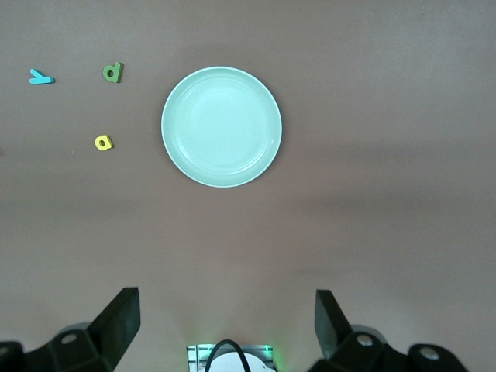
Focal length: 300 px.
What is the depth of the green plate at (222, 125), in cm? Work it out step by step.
Real size ≈ 19.8 cm
Opposite edges: (178, 84), (264, 170)
Apparent size = √((264 - 178)² + (170 - 84)²) = 122 px
Depth = focal length × real size / apparent size = 300 × 19.8 / 122 = 48.7 cm
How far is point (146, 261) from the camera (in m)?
0.609
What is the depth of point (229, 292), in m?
0.637
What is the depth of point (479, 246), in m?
0.604
